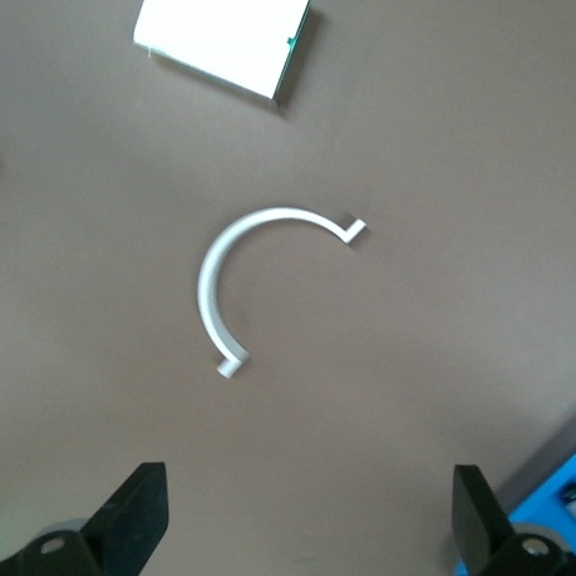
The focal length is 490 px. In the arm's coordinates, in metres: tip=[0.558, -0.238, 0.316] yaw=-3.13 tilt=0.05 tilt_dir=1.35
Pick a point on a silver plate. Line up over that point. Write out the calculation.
Silver plate: pixel (225, 47)
Spot straight below the gripper: (334, 323)
Error right in the image: about -0.087 m
Error up in the image: about 0.247 m
Image right, in the arm's axes = (cos(yaw), sin(yaw)) = (cos(-3.13), sin(-3.13)) = (-1.000, -0.012)
Image up, in the arm's axes = (-sin(yaw), cos(yaw)) = (0.012, -1.000)
Move = error right * image right + error up * image up = -0.087 * (-1.000, -0.012) + 0.247 * (0.012, -1.000) = (0.090, -0.246) m
New position = tip + move = (0.558, -0.238) + (0.090, -0.246) = (0.648, -0.484) m
Distance to move = sqrt(0.090^2 + (-0.246)^2) = 0.262 m
Already lined up (within 0.02 m)? 0.262 >= 0.02, so no
